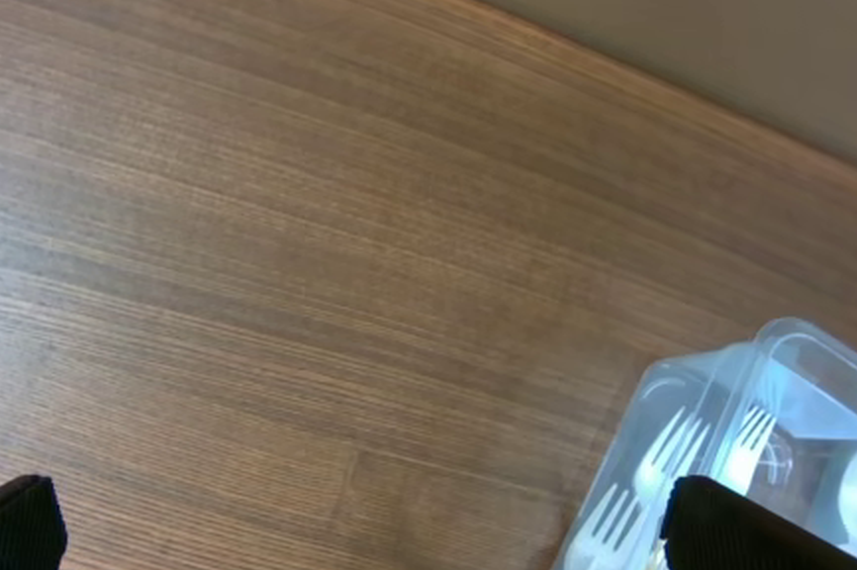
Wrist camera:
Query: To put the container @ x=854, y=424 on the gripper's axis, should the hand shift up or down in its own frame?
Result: down
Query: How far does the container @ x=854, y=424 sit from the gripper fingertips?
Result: 36.1 centimeters
